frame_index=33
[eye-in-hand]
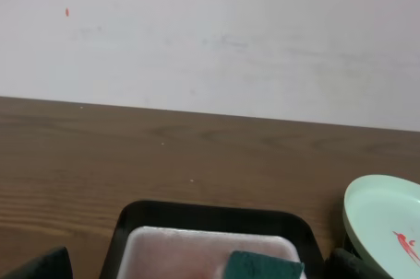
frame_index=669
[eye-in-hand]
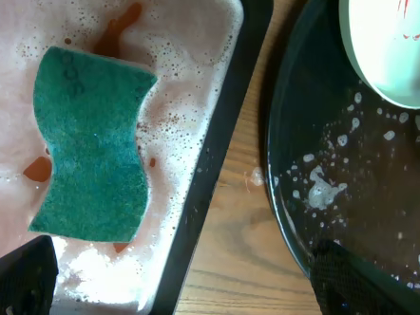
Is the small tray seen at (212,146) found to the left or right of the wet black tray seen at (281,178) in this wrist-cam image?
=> Left
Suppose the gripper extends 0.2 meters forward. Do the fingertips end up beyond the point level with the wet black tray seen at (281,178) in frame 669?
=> Yes
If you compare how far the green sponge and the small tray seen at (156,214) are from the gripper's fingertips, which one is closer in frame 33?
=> The green sponge
